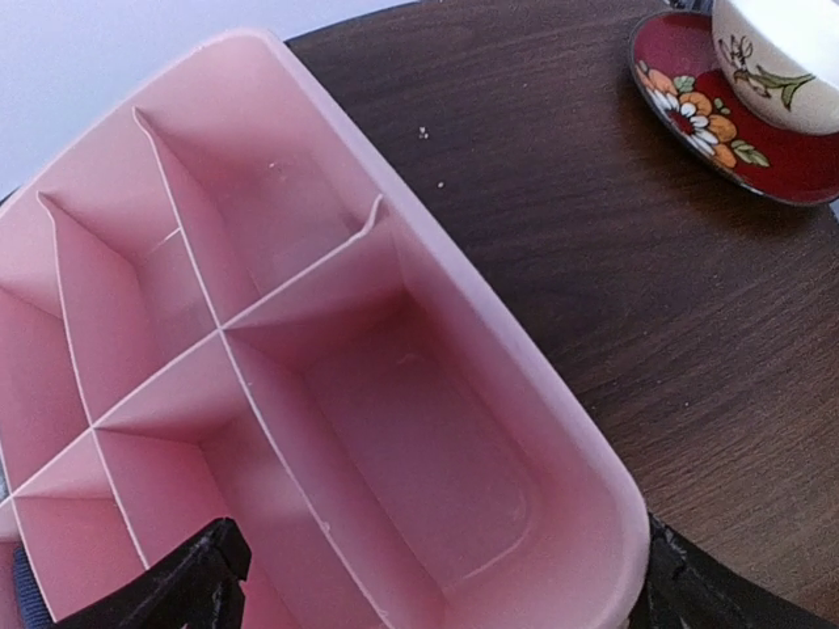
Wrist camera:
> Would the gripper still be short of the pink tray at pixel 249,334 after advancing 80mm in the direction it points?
No.
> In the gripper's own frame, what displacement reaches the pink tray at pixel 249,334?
It's 5.6cm left, 2.9cm up and 5.3cm forward in the gripper's frame.
